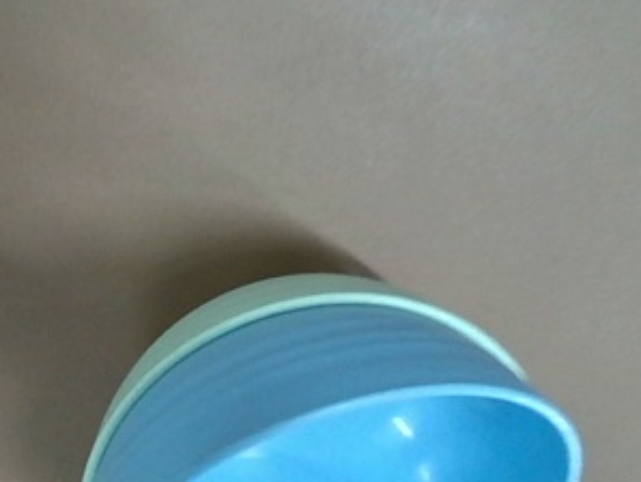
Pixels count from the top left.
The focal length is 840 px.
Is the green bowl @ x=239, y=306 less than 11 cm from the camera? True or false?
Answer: false
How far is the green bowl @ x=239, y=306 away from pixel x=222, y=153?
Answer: approximately 5.3 cm
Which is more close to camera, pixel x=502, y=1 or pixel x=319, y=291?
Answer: pixel x=319, y=291
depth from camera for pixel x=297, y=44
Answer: approximately 23.8 cm
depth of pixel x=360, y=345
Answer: approximately 19.3 cm
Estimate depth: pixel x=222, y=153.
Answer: approximately 24.4 cm
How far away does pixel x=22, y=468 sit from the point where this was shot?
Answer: approximately 26.5 cm
